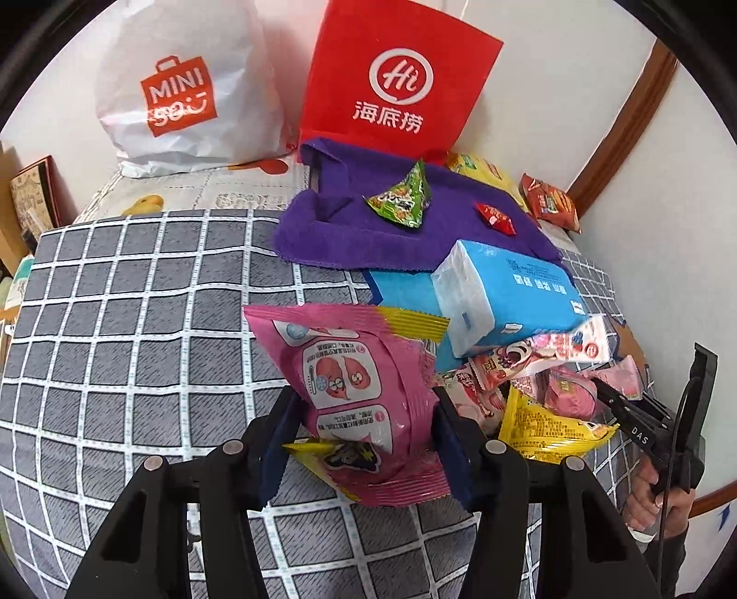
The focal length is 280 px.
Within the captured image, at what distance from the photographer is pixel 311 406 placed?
0.095m

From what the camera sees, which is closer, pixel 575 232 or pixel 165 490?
pixel 165 490

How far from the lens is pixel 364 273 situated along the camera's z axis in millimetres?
243

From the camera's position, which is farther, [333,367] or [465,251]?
[465,251]

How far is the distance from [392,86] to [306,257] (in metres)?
0.270

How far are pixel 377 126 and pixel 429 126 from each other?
0.245ft

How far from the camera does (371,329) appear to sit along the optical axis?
116 mm

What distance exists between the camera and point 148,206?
22.7cm

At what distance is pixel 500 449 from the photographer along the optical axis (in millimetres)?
71

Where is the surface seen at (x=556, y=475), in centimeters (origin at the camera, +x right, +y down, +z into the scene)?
(5.8, 4.6, 6.0)

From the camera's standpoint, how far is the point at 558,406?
6.06 inches

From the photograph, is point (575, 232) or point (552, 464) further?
point (575, 232)

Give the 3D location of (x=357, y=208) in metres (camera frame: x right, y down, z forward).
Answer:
(-0.006, -0.123, 0.295)

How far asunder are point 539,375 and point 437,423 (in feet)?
0.477

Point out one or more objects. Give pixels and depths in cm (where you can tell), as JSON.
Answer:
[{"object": "pink snack bag", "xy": [357, 387], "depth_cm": 9.0}, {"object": "white shopping bag", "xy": [184, 87]}, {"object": "grey checked bedcover", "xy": [137, 332], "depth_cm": 15.5}, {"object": "green triangular snack", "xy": [400, 197], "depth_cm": 28.2}, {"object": "blue tissue pack", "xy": [506, 295], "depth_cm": 19.4}]

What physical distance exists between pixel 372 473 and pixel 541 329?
18.0 centimetres

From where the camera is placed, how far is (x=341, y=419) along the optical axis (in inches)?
3.49

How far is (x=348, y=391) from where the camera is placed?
9.0cm
